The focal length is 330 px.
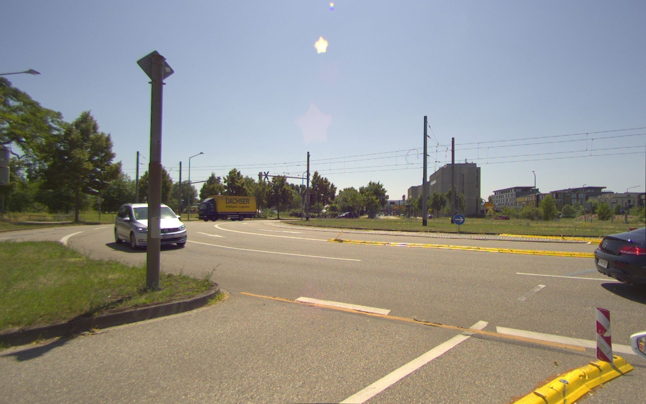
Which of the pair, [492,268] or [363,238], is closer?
[492,268]

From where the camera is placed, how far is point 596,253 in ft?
18.7

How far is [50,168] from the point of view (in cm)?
3190

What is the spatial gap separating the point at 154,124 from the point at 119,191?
275 feet

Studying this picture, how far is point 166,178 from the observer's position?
2290 inches

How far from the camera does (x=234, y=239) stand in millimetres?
14384

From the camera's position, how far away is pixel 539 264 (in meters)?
8.36

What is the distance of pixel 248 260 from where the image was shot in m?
8.94

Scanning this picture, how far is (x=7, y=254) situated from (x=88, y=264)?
11.9 feet

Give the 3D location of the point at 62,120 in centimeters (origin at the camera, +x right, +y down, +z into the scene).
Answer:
(-2635, -812, 3320)

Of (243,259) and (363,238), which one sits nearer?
(243,259)

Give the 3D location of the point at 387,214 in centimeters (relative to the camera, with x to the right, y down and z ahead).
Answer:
(728, 111, 3888)

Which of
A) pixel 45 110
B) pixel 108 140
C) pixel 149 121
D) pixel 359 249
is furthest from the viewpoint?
pixel 108 140

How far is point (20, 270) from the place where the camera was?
6111 millimetres

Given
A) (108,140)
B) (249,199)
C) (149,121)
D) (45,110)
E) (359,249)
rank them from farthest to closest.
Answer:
(249,199) > (108,140) > (45,110) > (359,249) > (149,121)

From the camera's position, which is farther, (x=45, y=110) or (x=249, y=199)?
(x=249, y=199)

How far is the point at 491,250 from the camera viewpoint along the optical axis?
1090 cm

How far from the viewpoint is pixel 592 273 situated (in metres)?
5.74

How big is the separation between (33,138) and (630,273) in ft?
157

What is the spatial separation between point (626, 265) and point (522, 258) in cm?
369

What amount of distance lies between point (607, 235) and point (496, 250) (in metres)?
5.16

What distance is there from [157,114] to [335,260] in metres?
5.44

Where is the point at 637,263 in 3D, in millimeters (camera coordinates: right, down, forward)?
(5201, 937, 5515)
